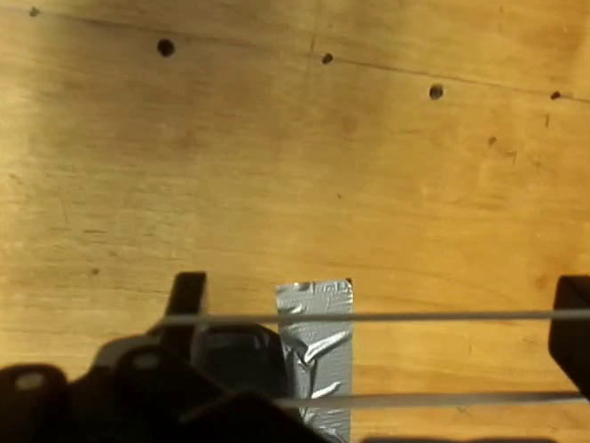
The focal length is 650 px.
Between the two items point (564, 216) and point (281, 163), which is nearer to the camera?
point (281, 163)

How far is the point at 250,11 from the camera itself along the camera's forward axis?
34.8cm

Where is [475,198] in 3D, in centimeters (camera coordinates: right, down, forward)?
(11.1, -1.5, 41.1)

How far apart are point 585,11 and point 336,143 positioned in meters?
0.168

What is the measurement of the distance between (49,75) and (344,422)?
277 mm

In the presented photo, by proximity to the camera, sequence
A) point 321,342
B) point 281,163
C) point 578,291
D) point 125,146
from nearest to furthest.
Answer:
1. point 578,291
2. point 125,146
3. point 281,163
4. point 321,342

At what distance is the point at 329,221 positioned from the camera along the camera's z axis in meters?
0.392

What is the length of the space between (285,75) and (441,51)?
0.305 feet

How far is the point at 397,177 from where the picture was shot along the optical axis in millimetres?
395

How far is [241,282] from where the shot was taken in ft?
1.277

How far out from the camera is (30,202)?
1.139 ft

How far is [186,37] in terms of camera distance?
343 mm

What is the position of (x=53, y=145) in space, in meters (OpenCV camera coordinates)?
(-0.130, -0.041, 0.342)

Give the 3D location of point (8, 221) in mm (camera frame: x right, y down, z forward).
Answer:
(-156, 0, 347)

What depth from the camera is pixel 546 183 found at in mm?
420

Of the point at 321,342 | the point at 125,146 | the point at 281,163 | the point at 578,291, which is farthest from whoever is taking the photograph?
the point at 321,342

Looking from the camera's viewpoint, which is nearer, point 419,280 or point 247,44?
point 247,44

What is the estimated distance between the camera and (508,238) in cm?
42.4

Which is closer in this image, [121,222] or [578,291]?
[578,291]

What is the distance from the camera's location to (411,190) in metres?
0.399

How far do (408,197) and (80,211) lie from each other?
0.193m

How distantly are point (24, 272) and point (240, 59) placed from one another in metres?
0.169

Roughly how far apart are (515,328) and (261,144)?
21.5 centimetres
